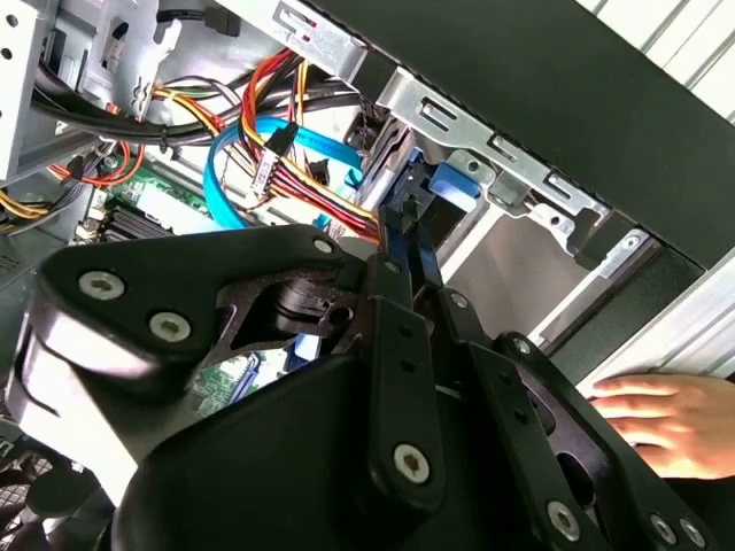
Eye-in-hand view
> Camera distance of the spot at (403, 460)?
~0.065m.
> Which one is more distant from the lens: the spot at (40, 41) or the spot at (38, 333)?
The spot at (40, 41).
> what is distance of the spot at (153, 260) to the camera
~0.082m.
